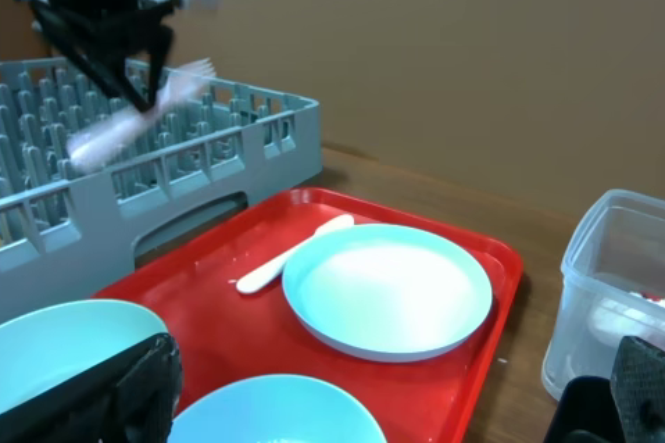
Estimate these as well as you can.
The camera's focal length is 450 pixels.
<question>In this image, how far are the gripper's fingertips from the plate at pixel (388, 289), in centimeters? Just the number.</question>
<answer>32.4</answer>
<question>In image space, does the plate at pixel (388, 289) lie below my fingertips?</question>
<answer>no</answer>
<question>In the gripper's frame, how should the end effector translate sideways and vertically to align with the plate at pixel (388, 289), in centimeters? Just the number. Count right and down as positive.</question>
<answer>-1.0, 18.2</answer>
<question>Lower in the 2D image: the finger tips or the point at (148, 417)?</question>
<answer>the point at (148, 417)</answer>
